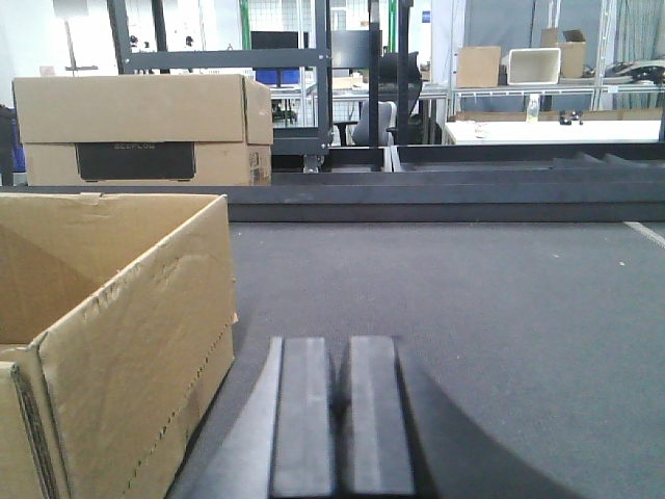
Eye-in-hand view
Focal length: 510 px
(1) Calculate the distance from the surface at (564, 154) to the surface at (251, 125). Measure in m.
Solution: Best guess: 1.24 m.
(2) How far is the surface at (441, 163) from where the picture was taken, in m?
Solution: I'd say 1.85 m.
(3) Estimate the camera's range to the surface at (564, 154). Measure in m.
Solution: Looks like 1.82 m.
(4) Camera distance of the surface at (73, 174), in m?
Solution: About 1.10 m from the camera.
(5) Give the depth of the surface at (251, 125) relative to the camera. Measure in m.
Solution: The camera is 1.07 m from the surface at (251, 125).
